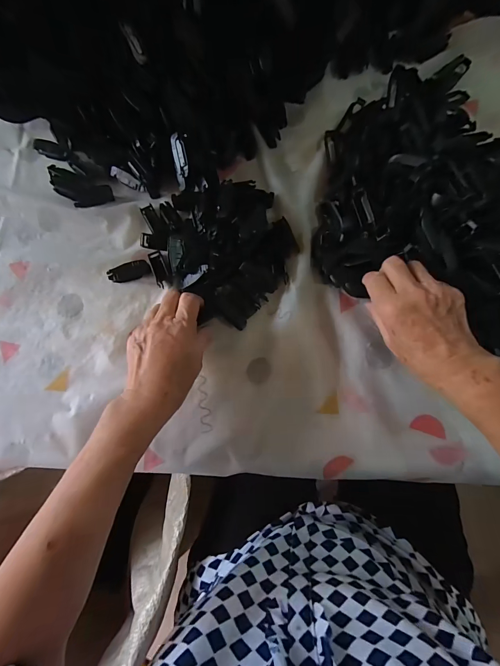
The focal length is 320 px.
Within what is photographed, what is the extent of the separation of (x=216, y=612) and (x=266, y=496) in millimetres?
166

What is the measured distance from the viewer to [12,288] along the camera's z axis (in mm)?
394

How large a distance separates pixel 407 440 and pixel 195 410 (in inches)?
9.33

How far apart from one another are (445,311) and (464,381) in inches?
2.54

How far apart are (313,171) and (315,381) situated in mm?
271

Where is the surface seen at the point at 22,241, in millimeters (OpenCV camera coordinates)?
(-291, -118, 409)

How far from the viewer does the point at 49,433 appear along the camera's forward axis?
35.8cm

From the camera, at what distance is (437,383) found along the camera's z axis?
0.948ft

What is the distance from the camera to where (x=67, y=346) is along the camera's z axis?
14.88 inches

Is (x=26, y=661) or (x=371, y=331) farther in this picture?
(x=371, y=331)

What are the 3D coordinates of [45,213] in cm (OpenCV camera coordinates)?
(-26.3, -15.4, 41.0)

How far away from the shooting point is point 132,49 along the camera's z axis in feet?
1.22

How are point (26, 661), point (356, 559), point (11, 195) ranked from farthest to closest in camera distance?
point (11, 195) > point (356, 559) > point (26, 661)

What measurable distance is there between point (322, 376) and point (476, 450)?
18.2cm

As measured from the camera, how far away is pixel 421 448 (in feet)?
1.14

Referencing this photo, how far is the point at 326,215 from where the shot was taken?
40.6 centimetres

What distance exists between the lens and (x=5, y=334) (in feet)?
1.24

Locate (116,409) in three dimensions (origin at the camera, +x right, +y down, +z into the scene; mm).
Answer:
(-123, 70, 294)

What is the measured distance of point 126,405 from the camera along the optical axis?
0.29 m

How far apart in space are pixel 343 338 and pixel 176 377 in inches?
7.76

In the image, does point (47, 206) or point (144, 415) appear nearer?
point (144, 415)

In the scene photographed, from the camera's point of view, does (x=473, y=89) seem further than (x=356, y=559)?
Yes

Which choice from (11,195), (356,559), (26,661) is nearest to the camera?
(26,661)
